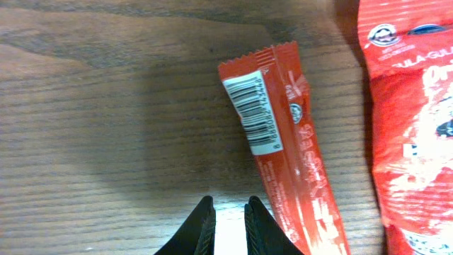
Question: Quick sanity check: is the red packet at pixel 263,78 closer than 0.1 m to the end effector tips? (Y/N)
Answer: Y.

